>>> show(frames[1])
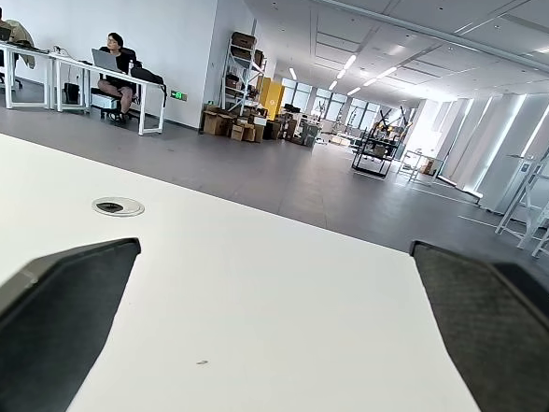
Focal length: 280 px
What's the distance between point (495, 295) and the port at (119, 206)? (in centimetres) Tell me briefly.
Roughly 39.6 cm in a straight line.

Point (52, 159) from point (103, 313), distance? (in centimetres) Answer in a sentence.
The distance is about 50.8 cm.

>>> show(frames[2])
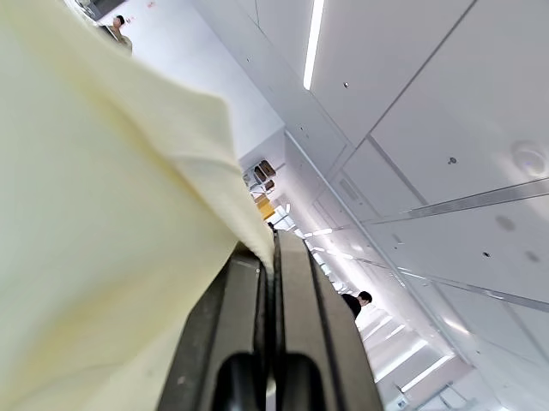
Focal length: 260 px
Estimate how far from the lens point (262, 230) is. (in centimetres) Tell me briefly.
Looks like 7.7 cm.

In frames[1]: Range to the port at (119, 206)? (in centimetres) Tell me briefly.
Depth: 36.8 cm.

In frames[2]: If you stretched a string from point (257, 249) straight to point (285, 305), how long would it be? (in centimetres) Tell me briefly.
About 1.9 cm apart.

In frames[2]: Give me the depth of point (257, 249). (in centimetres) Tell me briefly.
Approximately 7.4 cm.

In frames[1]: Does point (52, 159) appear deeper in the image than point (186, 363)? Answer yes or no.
Yes

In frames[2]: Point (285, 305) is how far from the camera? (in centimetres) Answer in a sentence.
The camera is 6.1 cm from point (285, 305).

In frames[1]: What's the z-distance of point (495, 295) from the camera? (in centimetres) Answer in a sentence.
I'd say 6.0 cm.

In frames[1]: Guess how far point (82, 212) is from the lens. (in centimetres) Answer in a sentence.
It's roughly 33.5 cm from the lens.

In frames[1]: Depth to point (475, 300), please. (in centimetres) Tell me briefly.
About 6.6 cm from the camera.

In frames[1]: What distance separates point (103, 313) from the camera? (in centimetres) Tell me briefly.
7.7 cm, roughly.

